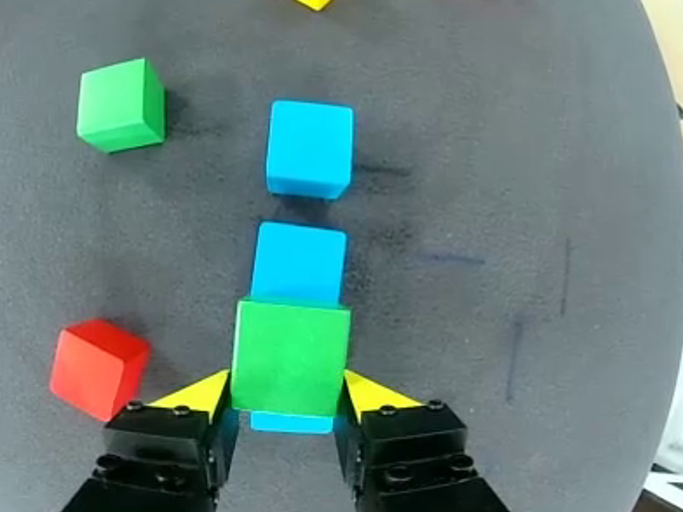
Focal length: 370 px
Can I get the width of the green cube located at (x=290, y=345), in cm? Answer in JSON.
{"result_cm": 2.6}
